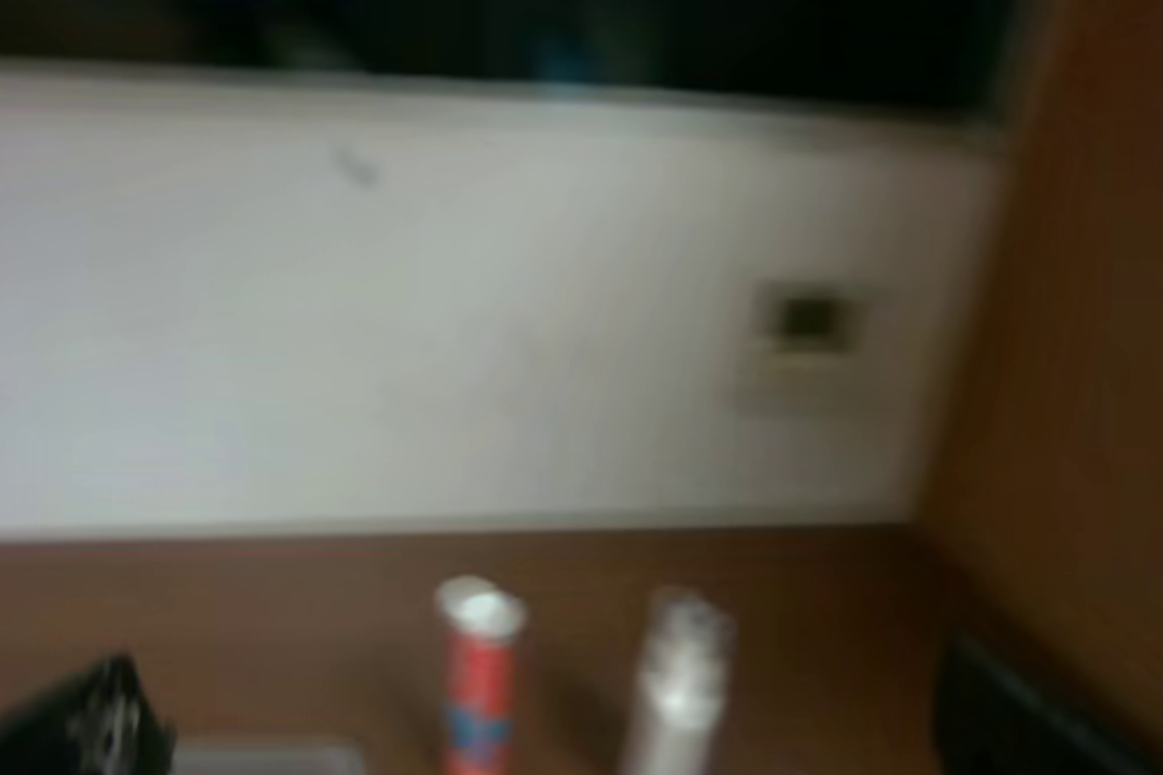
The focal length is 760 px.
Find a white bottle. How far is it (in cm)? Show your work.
Position in the image: (683, 666)
Endpoints: (634, 708), (717, 723)
Apparent size = sqrt((717 - 634)^2 + (723 - 708)^2) = 84 px
Real size ≈ 4.7 cm
Depth = focal length * real size / apparent size = 760 * 4.7 / 84 = 42.5 cm
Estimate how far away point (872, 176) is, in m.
0.633
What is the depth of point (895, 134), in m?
0.620
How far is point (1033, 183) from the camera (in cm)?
61.5
